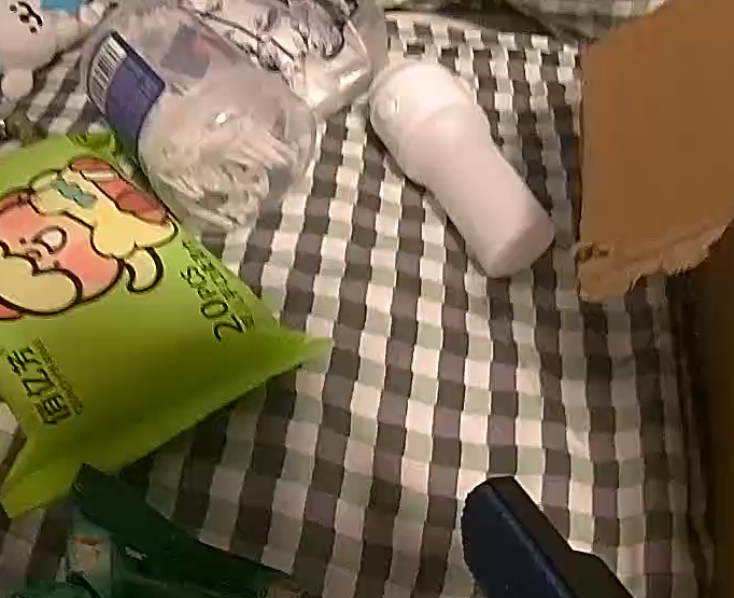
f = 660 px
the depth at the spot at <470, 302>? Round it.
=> Around 25 cm.
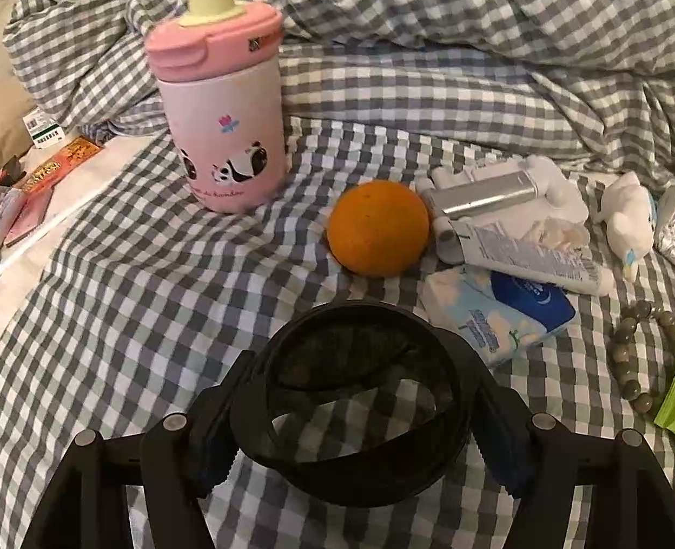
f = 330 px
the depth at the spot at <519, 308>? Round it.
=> Around 14 cm.
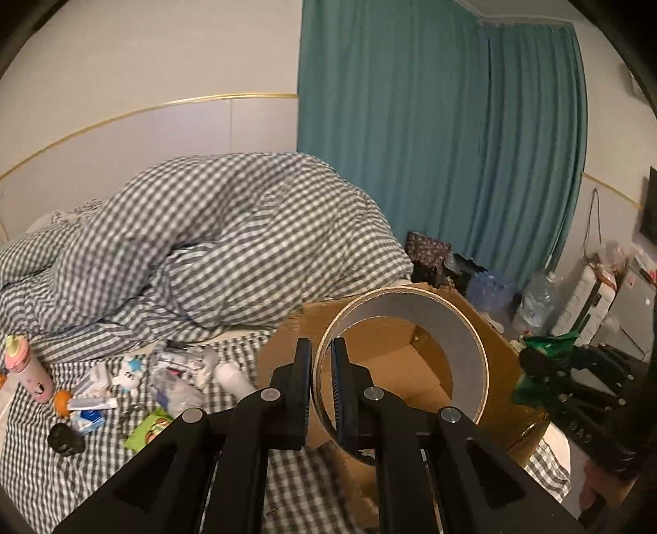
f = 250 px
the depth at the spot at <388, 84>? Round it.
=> Around 117 cm.
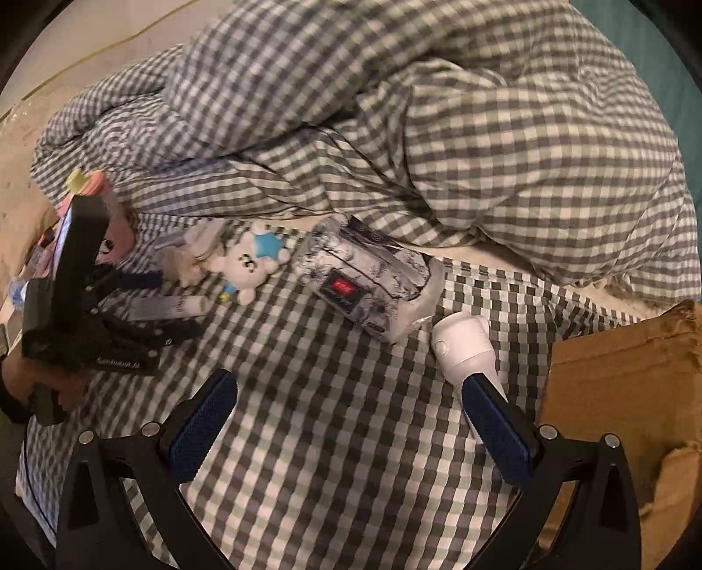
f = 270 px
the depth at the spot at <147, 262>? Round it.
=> Around 29 cm.
